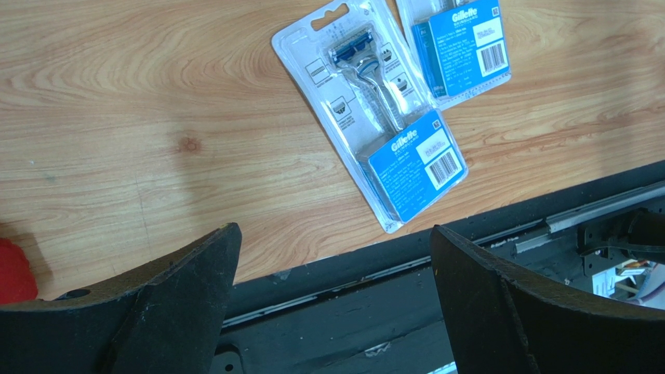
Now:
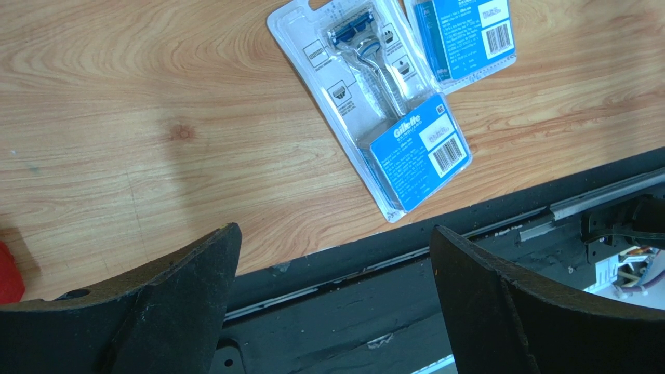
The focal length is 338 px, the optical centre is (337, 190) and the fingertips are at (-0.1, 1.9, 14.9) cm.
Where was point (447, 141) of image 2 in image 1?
[443, 154]
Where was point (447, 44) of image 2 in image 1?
[442, 63]
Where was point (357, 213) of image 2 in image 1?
[355, 223]
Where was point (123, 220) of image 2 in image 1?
[132, 227]
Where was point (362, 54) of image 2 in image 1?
[361, 72]
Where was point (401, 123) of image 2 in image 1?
[398, 138]
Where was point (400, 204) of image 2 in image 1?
[397, 215]
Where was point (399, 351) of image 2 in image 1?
[397, 360]
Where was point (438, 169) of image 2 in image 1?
[435, 181]
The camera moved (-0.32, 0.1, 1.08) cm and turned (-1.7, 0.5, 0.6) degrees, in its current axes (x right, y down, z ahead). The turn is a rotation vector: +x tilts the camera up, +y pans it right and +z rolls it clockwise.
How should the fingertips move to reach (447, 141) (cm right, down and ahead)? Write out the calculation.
In image 1: (443, 154)
Lens distortion: small
Corrected for the turn = (443, 154) rotated by (1.7, -0.5, -0.6) degrees = (440, 143)
Disparity in x = 440 - 447 = -7 px, too small to triangulate
Estimated depth: about 29.0 cm
Right of the camera = (x - centre x) * depth / focal length = (447 - 337) * 29.0 / 338 = 9.4 cm
Down from the camera = (y - centre y) * depth / focal length = (141 - 190) * 29.0 / 338 = -4.2 cm
Offset = (right, down, depth) - fingertips = (9.4, -4.2, 29.0) - (-0.1, 1.9, 14.9) = (9.5, -6.1, 14.1) cm
Between the fingers? no
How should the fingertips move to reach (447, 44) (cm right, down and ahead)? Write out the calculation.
In image 1: (442, 63)
Lens distortion: small
Corrected for the turn = (442, 63) rotated by (1.7, -0.5, -0.6) degrees = (439, 51)
Disparity in x = 439 - 447 = -8 px, too small to triangulate
Estimated depth: about 27.5 cm
Right of the camera = (x - centre x) * depth / focal length = (447 - 337) * 27.5 / 338 = 8.9 cm
Down from the camera = (y - centre y) * depth / focal length = (44 - 190) * 27.5 / 338 = -11.9 cm
Offset = (right, down, depth) - fingertips = (8.9, -11.9, 27.5) - (-0.1, 1.9, 14.9) = (9.0, -13.8, 12.6) cm
Between the fingers? no
